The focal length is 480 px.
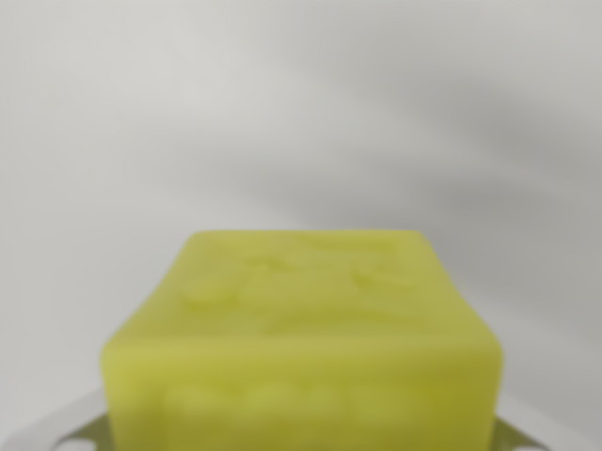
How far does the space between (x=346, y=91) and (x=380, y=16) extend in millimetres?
43

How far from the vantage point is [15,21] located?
0.261m

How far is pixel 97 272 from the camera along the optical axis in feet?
0.998

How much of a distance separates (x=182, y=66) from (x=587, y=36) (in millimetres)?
225

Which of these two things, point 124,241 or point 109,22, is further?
point 124,241

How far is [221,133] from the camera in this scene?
280 millimetres

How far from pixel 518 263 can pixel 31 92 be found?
0.308m

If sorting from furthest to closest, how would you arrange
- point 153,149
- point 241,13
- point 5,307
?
point 5,307 → point 153,149 → point 241,13

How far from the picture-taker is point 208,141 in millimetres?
281

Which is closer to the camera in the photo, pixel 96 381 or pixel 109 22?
pixel 109 22

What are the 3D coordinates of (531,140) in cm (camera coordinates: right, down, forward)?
(13.1, -5.1, 28.0)

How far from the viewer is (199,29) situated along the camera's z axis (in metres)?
0.263

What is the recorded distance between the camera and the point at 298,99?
0.274 meters

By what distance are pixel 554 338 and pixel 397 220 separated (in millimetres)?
135

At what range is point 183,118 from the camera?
277mm

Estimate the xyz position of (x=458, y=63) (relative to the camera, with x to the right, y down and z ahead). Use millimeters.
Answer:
(84, -92, 268)

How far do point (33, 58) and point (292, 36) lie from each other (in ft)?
0.474

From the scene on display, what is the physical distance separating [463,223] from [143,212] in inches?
7.76

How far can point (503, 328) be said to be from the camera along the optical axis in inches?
12.44

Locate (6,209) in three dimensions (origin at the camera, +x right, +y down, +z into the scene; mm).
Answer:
(-183, -10, 291)

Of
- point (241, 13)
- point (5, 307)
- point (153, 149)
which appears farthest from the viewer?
point (5, 307)

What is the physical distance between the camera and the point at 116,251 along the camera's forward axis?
0.300m

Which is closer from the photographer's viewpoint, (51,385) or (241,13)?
(241,13)
